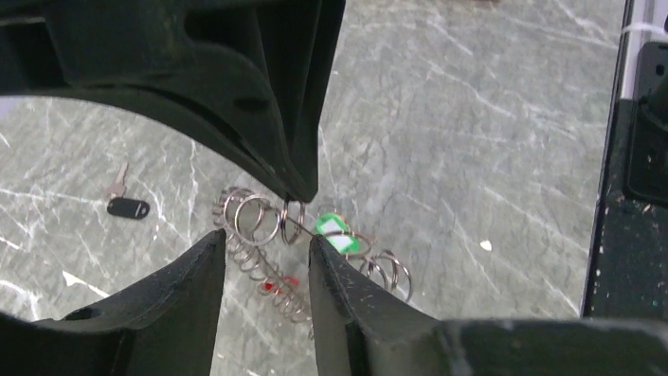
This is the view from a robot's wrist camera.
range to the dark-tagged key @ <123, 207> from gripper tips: 32.8 cm
